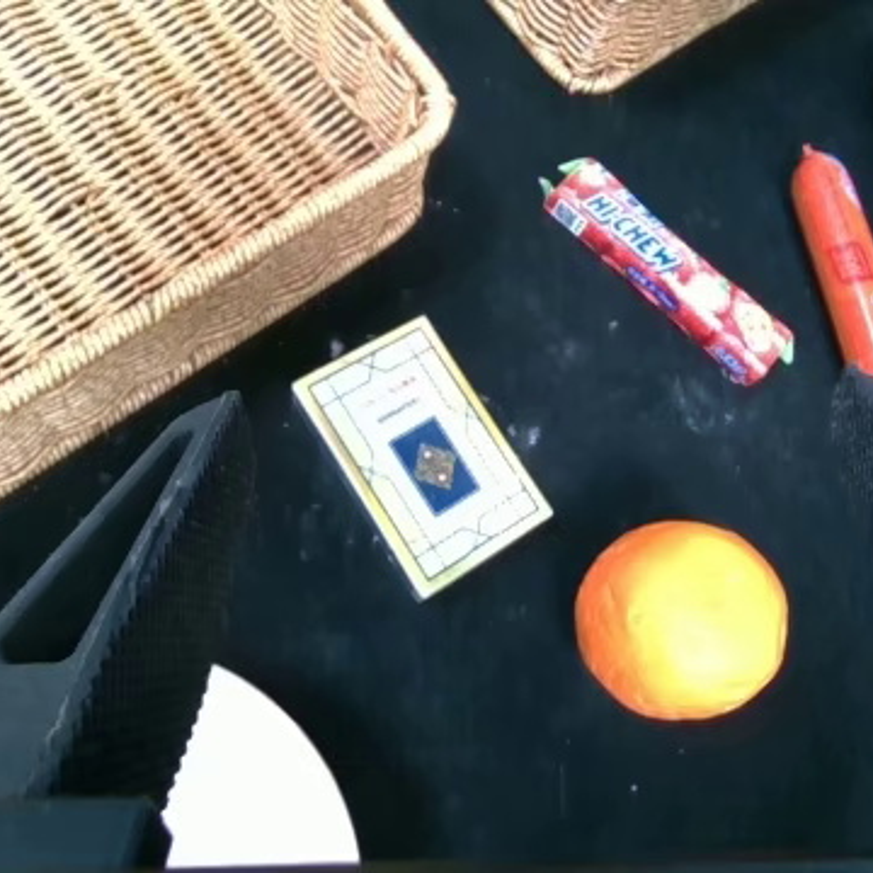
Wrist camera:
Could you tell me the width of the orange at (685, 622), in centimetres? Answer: The breadth of the orange at (685, 622) is about 7.2 centimetres.
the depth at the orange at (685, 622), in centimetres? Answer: The orange at (685, 622) sits 25.0 centimetres from the camera.
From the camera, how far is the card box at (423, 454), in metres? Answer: In camera coordinates, the card box at (423, 454) has a depth of 0.299 metres.
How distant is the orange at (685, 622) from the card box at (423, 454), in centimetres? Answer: The distance from the card box at (423, 454) to the orange at (685, 622) is 11.2 centimetres.
